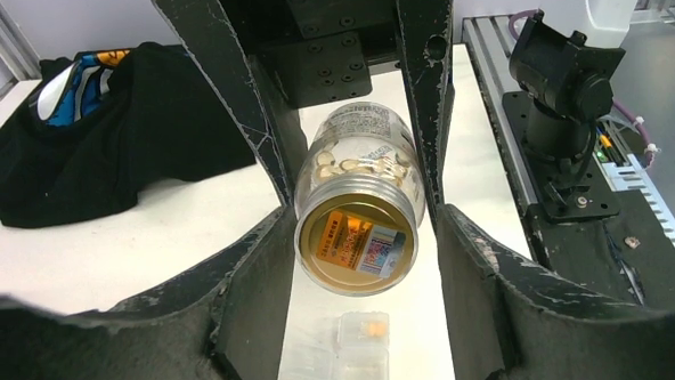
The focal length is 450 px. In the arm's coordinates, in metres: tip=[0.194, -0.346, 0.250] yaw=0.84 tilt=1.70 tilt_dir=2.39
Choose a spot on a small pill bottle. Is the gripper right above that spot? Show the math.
Small pill bottle: at (360, 196)
Going straight down, the gripper lands at: (364, 212)
Error right in the picture ≈ 0.001 m
Error up in the picture ≈ -0.006 m (measured in the arm's xy plane; from this camera angle, the point appears above the landing spot)
Picture right, in the arm's axes = (cos(yaw), sin(yaw)) = (cos(0.84), sin(0.84)) = (0.667, 0.745)
Picture up, in the arm's axes = (-sin(yaw), cos(yaw)) = (-0.745, 0.667)
Move = error right * picture right + error up * picture up = 0.001 * (0.667, 0.745) + (-0.006) * (-0.745, 0.667) = (0.005, -0.003) m
Goal = tip + move = (0.194, -0.346) + (0.005, -0.003) = (0.199, -0.349) m
Distance to move = sqrt(0.005^2 + (-0.003)^2) = 0.006 m
Lined up (within 0.02 m)? 0.006 < 0.02, so yes
